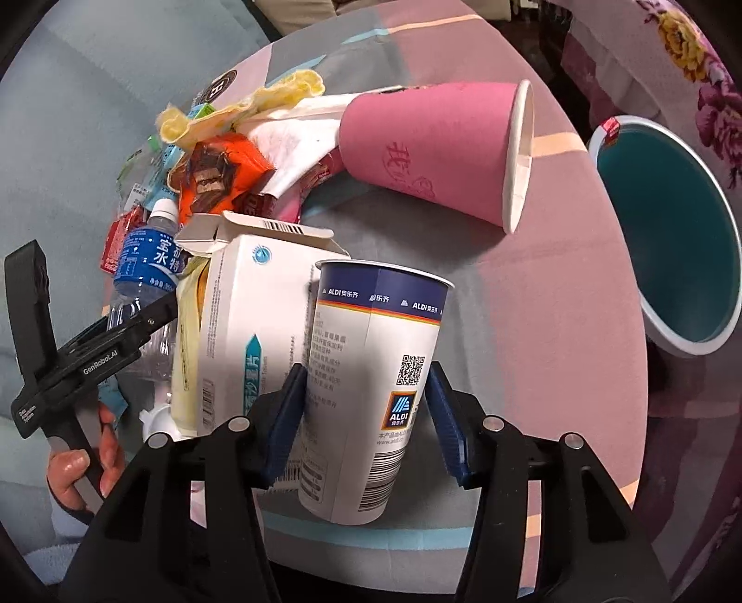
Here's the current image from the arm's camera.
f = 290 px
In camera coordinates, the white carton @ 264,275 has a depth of 12 cm.
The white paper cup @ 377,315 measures 4 cm across.
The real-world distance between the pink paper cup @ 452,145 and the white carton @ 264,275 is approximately 9 cm.
